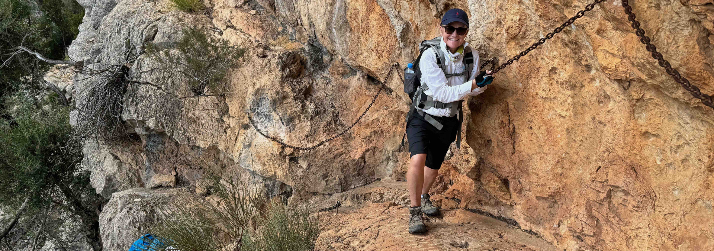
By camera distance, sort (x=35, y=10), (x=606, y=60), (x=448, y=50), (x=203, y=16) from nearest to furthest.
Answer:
(x=606, y=60)
(x=448, y=50)
(x=203, y=16)
(x=35, y=10)

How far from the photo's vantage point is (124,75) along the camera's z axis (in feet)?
22.6

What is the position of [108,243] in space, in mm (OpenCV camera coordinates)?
(-3651, 1726, 6578)

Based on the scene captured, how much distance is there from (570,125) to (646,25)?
3.59 ft

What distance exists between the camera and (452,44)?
327 centimetres

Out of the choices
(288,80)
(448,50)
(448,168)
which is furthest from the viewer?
(288,80)

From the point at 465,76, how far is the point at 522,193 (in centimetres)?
119

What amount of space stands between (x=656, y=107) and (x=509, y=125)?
1245 millimetres

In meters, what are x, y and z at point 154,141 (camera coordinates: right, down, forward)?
(-3.33, 0.27, 7.39)

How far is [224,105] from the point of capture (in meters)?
5.95

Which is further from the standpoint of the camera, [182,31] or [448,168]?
[182,31]

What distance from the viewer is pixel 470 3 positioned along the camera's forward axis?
3547mm

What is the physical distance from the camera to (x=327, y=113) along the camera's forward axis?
565cm

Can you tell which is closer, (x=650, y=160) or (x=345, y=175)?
(x=650, y=160)

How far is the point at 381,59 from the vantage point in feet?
16.9

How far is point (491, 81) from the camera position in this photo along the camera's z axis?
308 cm

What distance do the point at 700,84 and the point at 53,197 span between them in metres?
11.9

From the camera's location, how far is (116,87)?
22.7 ft

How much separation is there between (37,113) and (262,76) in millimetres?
8292

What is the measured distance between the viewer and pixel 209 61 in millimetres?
6039

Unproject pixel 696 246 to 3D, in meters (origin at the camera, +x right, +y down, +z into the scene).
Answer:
(1.83, 0.65, 2.42)

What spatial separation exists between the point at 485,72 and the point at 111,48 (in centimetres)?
670

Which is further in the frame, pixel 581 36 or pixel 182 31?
pixel 182 31
